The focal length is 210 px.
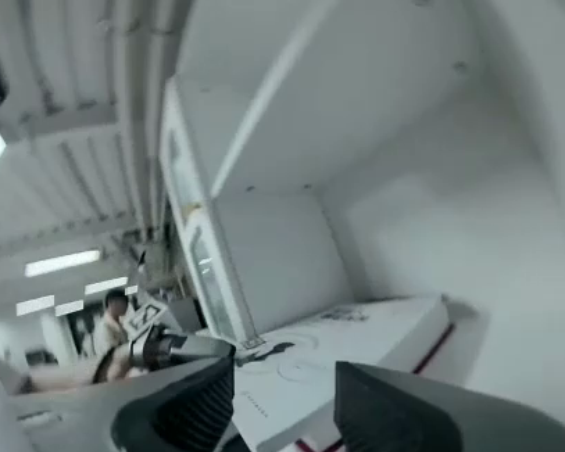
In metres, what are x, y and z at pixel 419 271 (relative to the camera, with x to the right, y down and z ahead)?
(0.230, 0.069, 0.308)

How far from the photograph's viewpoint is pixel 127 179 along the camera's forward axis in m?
2.008

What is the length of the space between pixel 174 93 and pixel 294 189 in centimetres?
32.7

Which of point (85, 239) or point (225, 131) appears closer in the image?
point (225, 131)

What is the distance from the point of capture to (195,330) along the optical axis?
2115mm

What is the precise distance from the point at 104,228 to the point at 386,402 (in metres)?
3.348

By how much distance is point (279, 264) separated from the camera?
356 mm

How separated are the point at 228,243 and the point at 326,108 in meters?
0.229

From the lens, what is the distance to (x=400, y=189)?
324 millimetres

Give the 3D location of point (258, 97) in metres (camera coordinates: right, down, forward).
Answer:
(-0.021, -0.120, 0.184)

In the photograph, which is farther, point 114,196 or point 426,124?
point 114,196

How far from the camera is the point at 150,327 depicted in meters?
0.222

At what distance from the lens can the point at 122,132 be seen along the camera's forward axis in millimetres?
1066

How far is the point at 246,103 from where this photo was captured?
46.9 cm

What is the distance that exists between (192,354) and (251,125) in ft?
0.847

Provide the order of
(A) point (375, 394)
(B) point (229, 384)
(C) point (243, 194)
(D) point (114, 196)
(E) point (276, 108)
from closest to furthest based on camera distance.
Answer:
(A) point (375, 394)
(B) point (229, 384)
(E) point (276, 108)
(C) point (243, 194)
(D) point (114, 196)

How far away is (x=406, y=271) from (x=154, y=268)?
4266mm

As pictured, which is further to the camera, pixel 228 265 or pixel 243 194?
pixel 243 194

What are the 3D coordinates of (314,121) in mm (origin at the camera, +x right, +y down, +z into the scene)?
(35, -117, 224)

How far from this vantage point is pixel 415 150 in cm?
29.2

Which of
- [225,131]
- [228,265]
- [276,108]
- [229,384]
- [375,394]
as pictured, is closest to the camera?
[375,394]

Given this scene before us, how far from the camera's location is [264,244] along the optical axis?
35.4 centimetres

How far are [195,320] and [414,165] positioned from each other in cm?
253.1
